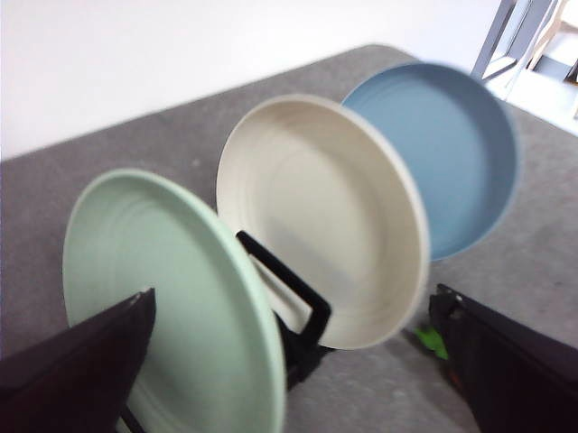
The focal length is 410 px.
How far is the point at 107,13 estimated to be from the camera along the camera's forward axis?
1.631ft

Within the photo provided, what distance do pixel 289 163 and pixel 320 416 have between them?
0.685 feet

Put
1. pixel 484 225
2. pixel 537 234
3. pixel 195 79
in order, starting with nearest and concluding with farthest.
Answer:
1. pixel 484 225
2. pixel 537 234
3. pixel 195 79

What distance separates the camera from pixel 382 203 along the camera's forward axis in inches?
11.28

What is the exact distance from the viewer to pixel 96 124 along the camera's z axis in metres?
0.572

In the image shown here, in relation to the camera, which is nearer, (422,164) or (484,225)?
(484,225)

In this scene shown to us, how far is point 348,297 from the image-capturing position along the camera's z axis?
0.335m

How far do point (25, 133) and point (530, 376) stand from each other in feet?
1.933

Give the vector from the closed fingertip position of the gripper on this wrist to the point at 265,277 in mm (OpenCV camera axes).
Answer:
(-28, 29, 246)

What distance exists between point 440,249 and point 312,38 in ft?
1.757

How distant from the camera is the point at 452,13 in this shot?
108.3cm

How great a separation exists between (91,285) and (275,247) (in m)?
0.153

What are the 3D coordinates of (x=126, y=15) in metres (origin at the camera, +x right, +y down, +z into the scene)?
(-0.211, -0.252, 0.516)

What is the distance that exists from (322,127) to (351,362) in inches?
8.34

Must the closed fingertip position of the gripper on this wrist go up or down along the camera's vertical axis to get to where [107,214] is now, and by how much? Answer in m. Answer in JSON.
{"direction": "up", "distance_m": 0.029}

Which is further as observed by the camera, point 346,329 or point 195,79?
point 195,79

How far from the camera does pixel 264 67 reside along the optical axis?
2.430 ft

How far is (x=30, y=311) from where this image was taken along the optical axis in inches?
14.55

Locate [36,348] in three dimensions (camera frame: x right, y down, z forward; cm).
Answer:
(-4.8, 2.4, 7.6)

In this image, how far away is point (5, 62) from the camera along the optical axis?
1.469 feet

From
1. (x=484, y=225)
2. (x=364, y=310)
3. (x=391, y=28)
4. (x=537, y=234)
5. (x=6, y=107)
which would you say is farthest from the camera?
(x=391, y=28)

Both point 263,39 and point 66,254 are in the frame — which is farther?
point 263,39

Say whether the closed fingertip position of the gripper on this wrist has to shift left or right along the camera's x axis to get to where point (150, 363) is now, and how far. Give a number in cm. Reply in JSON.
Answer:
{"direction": "left", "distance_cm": 3.1}

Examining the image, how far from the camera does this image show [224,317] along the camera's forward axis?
9.14 inches

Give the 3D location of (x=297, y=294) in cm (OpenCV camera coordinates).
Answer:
(0.2, 6.4, 33.6)

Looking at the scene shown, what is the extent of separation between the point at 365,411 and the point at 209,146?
15.65 inches

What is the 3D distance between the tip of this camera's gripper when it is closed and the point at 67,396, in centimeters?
7.8
